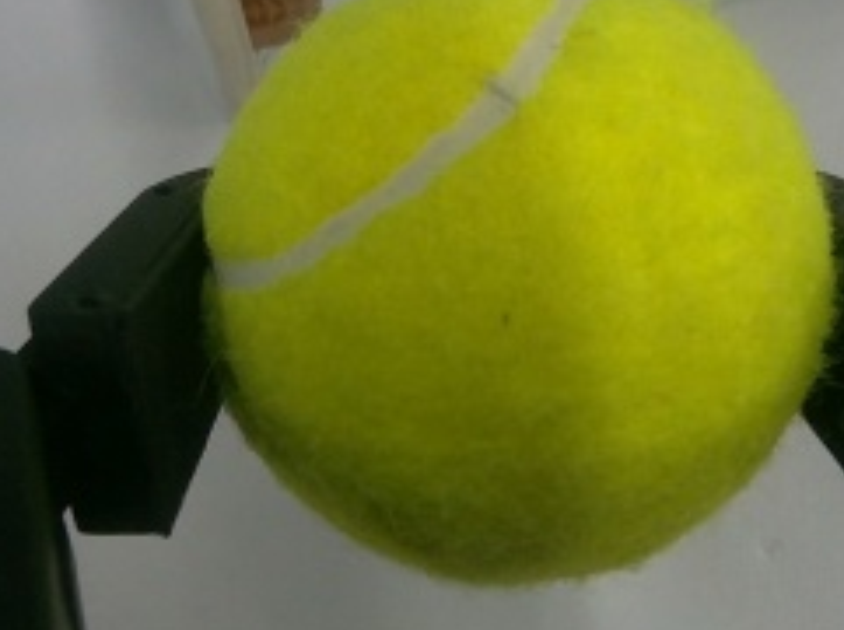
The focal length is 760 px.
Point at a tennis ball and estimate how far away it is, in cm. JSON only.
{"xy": [520, 306], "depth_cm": 6.7}
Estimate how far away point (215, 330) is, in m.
0.084
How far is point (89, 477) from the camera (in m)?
0.076
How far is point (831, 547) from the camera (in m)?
0.185
